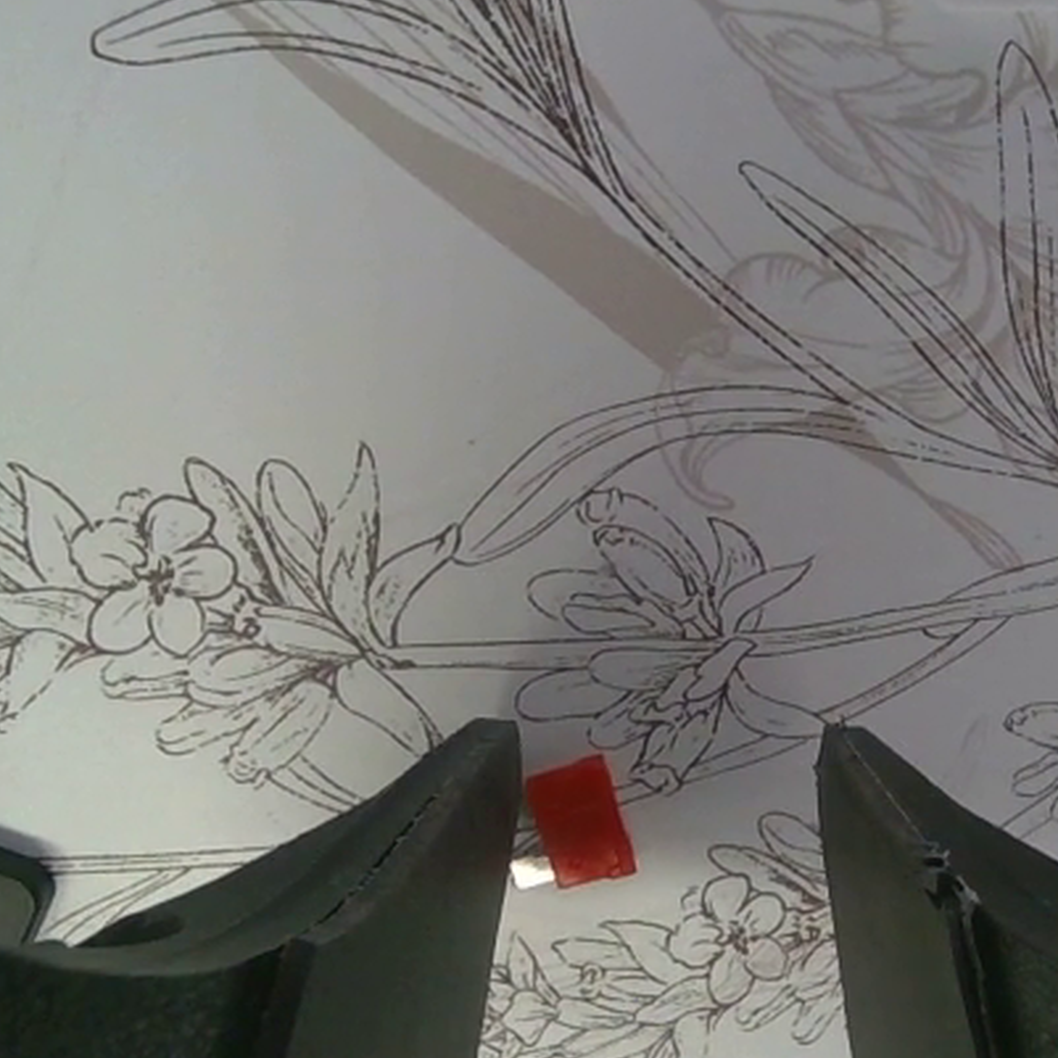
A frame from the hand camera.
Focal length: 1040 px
Operator: Whats the length of the red fuse near (573,800)
Answer in a sentence.
Robot: It measures roughly 18 mm.
Operator: How far into the scene is the red fuse near (573,800), counting from the camera? Tell me briefly.
Robot: Maybe 155 mm.
Operator: Measure the width of the red fuse near (573,800) from the image. Tell me briefly.
Robot: About 12 mm, judging by the image.
